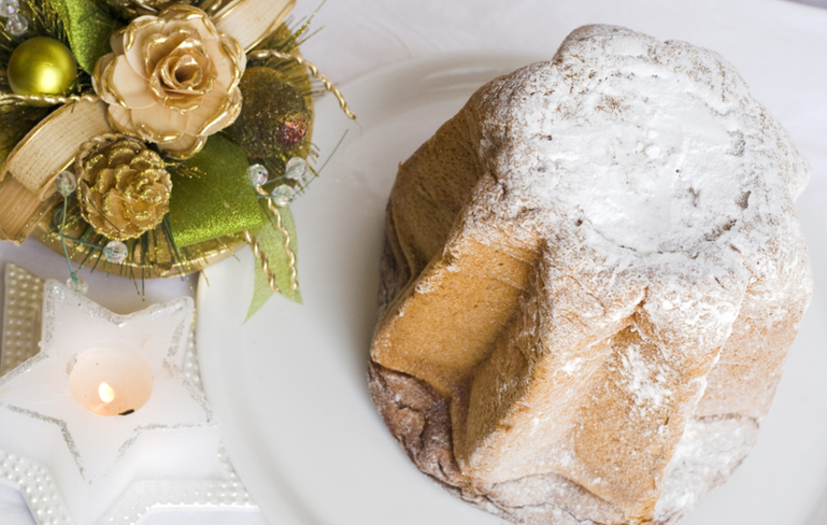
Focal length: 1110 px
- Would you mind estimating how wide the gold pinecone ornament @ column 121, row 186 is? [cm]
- 3.9 centimetres
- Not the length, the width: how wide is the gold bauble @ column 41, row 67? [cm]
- 2.8 centimetres
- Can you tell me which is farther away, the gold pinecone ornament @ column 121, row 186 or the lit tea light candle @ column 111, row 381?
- The lit tea light candle
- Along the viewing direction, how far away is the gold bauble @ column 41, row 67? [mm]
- 444 millimetres
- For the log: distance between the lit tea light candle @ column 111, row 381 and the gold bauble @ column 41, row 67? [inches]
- 6.2 inches
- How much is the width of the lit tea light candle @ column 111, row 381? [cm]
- 3.9 centimetres
